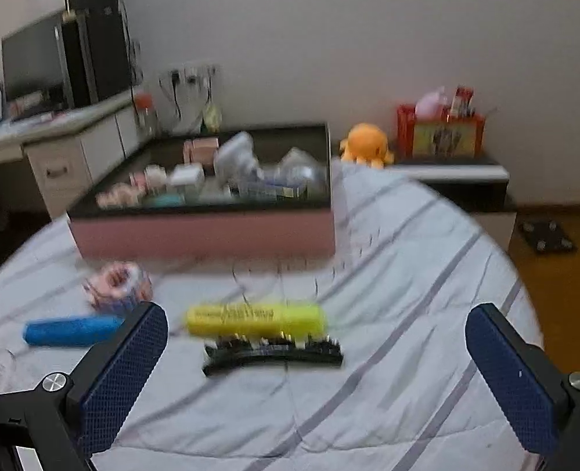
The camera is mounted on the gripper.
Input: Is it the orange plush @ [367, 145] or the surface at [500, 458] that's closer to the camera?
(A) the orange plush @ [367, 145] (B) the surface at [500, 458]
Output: (B) the surface at [500, 458]
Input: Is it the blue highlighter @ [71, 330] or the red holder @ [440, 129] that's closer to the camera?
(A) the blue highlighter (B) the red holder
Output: (A) the blue highlighter
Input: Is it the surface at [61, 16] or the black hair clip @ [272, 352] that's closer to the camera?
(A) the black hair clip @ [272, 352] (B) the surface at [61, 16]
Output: (A) the black hair clip @ [272, 352]
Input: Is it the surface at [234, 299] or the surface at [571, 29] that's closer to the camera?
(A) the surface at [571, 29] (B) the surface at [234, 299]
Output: (B) the surface at [234, 299]
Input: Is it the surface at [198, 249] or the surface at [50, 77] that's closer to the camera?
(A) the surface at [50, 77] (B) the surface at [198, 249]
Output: (B) the surface at [198, 249]
